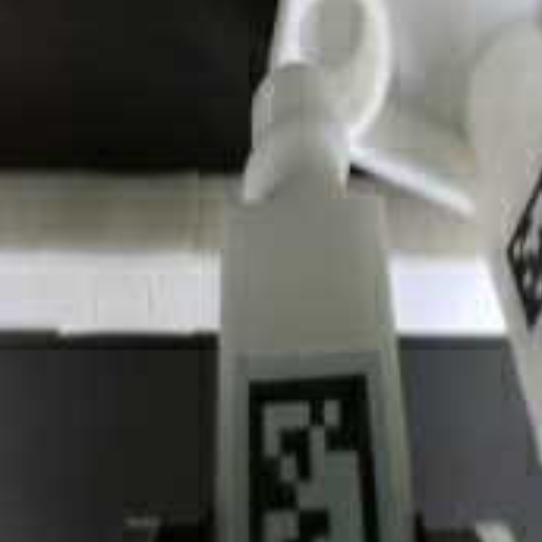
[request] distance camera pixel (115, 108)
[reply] 18.8cm
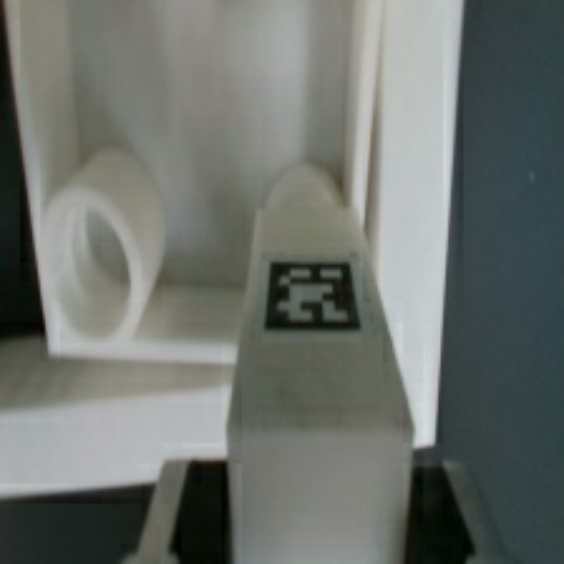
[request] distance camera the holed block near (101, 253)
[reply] 15.2cm
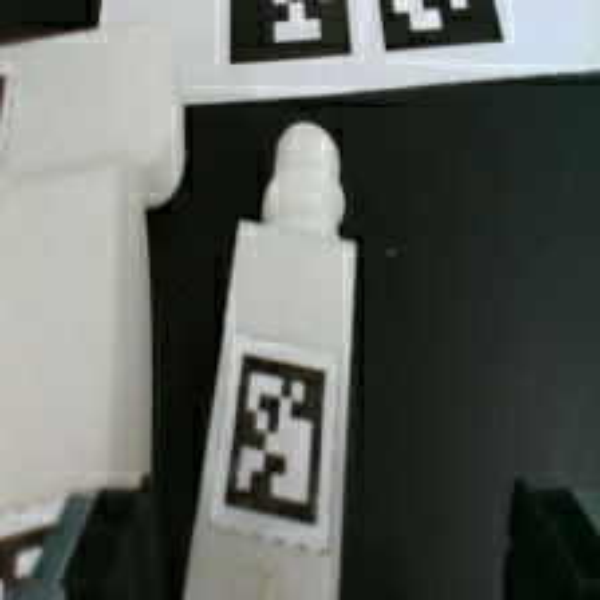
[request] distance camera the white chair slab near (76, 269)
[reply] 11.0cm
